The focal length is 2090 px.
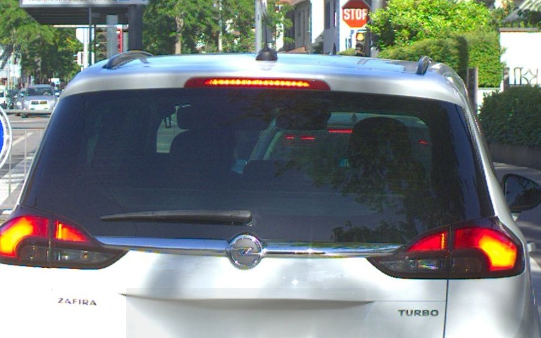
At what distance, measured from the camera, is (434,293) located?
20.5 ft

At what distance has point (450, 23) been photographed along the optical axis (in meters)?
56.9

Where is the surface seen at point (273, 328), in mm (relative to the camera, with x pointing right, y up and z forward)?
(10, -478, 6315)

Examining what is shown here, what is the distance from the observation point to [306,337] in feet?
20.9

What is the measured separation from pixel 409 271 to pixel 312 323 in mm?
336

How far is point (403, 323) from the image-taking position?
627cm

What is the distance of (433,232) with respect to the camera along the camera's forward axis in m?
6.25

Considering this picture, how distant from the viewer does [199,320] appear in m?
6.39

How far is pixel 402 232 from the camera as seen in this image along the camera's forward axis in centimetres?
628

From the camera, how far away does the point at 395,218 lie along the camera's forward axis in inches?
246

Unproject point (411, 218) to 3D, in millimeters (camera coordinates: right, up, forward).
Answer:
(418, -145, 6237)

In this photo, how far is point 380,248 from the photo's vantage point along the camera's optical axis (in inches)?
248

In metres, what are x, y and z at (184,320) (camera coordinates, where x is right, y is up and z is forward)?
(-0.26, -0.46, 6.40)
